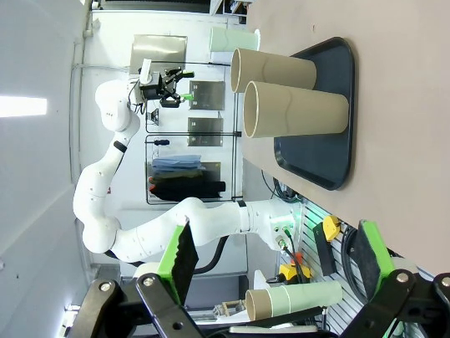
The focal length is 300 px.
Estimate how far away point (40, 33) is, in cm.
242.0
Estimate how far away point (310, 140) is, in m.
0.610
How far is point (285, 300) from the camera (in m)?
0.672
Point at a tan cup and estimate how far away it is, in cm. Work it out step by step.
Pixel: (251, 65)
Endpoints: (231, 70), (316, 70)
Apparent size = 316 - 231 = 85 px
Physical size: about 16.9 cm
Distance from the camera = focal length * physical size / apparent size = 300 * 16.9 / 85 = 59.6 cm
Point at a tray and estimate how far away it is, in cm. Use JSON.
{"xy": [320, 158], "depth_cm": 57.4}
